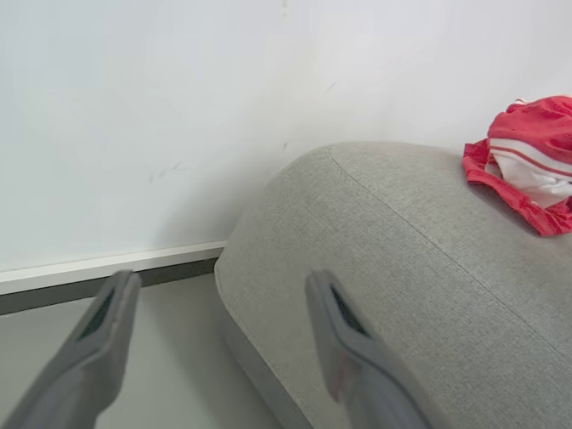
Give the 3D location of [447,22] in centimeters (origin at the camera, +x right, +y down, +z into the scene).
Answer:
(24.4, -29.4, 70.8)

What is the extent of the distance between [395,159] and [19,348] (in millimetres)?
487

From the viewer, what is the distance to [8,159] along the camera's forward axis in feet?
1.186

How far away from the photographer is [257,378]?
1.659ft

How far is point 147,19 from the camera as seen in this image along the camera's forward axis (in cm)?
37.7

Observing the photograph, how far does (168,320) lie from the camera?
1.958ft

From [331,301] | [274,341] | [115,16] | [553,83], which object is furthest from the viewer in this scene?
[553,83]

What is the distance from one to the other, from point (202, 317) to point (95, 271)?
0.620ft

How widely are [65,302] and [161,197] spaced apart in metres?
0.199

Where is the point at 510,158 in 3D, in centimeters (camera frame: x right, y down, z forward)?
(21.5, -5.3, 44.8)

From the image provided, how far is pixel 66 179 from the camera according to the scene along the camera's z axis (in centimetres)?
41.8

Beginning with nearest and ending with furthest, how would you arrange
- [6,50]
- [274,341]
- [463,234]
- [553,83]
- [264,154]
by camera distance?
1. [6,50]
2. [463,234]
3. [274,341]
4. [264,154]
5. [553,83]

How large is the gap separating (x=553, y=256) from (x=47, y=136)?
484 millimetres

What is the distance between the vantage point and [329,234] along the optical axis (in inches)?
16.81

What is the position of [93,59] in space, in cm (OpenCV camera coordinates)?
(-17.4, -14.3, 36.4)

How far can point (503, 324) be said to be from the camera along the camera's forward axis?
34.9 centimetres

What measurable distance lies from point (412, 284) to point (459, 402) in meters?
0.100

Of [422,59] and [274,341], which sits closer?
[274,341]

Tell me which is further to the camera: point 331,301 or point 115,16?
point 115,16

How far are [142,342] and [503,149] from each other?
0.481 meters

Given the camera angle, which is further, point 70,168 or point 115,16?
point 70,168

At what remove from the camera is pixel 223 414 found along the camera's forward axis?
1.693 ft

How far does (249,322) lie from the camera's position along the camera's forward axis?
0.489 meters
